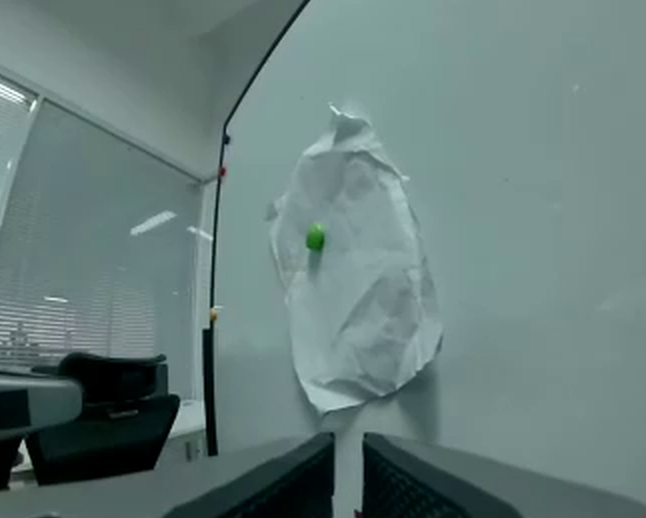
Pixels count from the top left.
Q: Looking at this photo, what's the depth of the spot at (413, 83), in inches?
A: 10 inches
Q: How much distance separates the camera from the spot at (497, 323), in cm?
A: 16 centimeters
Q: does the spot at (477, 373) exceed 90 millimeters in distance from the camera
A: Yep
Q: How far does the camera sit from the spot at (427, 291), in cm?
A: 20 centimeters
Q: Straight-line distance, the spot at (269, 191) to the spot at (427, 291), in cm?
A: 34 centimeters
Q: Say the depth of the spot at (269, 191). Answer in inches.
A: 19 inches
